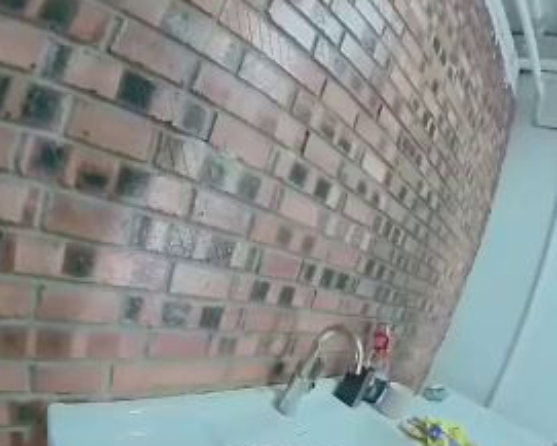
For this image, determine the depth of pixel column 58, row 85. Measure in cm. 33.8 cm
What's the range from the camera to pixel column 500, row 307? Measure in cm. 145.7 cm
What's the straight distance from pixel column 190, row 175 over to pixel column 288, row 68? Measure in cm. 27.1 cm
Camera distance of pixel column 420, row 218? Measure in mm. 1027 mm
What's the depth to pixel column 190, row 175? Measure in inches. 18.7 in
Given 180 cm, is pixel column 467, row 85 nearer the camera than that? Yes
